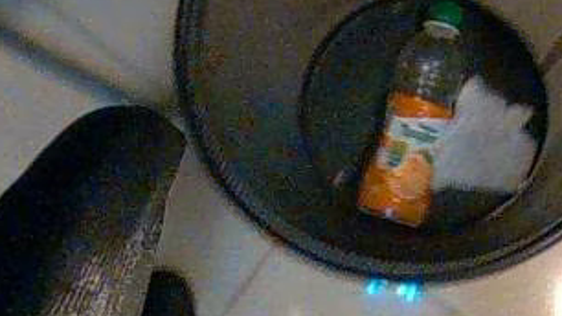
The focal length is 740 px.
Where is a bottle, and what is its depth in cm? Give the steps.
Pixel: (432, 61)
Opposite edges: (389, 218), (446, 3)
Size in the image = √((446 − 389)² + (218 − 3)²) = 222 px
Physical size ≈ 17.4 cm
Depth = focal length × physical size / size in the image = 740 × 17.4 / 222 = 58.0 cm
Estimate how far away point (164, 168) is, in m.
0.093
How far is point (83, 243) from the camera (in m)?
0.073
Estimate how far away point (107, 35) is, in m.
0.647
